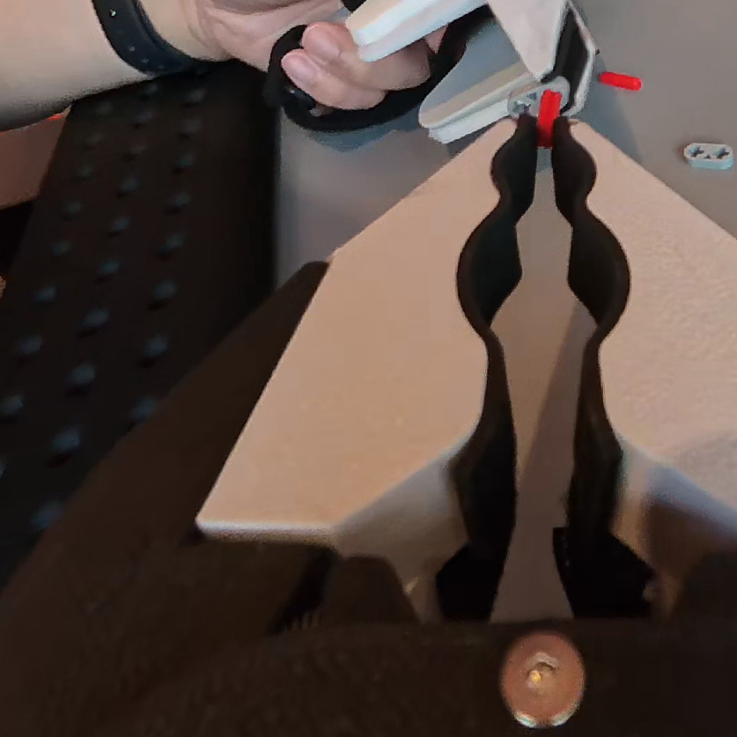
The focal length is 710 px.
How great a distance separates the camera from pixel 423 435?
0.253 ft

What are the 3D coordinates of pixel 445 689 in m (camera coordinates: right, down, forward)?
(0.006, 0.021, 0.057)

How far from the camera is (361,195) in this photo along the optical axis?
10.48 inches

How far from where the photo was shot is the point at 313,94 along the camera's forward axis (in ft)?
0.837

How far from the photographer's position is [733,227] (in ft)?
0.611

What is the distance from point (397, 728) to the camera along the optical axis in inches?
2.22

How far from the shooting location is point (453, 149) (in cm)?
25.6

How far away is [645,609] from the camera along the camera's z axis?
0.161m

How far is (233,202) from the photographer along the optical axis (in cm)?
27.0

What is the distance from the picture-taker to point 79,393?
0.808 ft
